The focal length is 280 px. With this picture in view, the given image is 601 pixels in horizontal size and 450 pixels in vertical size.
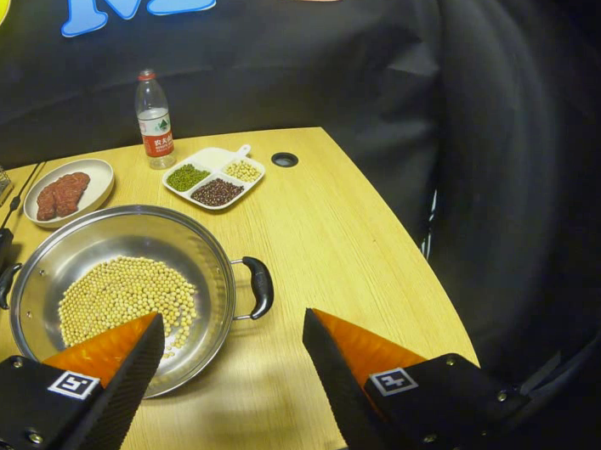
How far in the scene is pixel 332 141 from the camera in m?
0.615

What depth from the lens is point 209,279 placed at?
0.286m

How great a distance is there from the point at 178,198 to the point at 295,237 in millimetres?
214

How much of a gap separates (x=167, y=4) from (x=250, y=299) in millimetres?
629

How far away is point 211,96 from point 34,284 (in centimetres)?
54.5

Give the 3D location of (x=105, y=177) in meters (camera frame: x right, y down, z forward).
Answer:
(-0.376, -0.103, 0.427)

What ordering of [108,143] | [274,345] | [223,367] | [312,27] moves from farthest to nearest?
[108,143] > [312,27] > [274,345] > [223,367]

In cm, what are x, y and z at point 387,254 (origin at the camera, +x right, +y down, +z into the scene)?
(12.7, 4.8, 38.1)

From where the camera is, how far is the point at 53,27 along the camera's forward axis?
0.233 m

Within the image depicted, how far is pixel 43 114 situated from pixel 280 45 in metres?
0.596

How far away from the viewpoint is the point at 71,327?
0.714ft

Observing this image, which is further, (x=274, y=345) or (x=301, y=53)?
(x=301, y=53)

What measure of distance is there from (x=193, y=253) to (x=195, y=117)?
1.390ft

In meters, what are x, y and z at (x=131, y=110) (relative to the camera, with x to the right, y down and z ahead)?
(-0.371, -0.299, 0.481)

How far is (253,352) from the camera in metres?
0.259

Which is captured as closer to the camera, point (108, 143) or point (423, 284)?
point (423, 284)

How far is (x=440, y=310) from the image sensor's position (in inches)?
12.53

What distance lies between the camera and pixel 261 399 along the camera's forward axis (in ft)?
0.723

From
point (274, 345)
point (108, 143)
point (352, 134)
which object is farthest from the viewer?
point (352, 134)

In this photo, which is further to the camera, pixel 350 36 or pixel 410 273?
pixel 350 36

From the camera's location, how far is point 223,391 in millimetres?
220

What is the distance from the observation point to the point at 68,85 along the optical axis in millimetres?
361

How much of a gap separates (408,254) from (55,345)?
0.481 metres
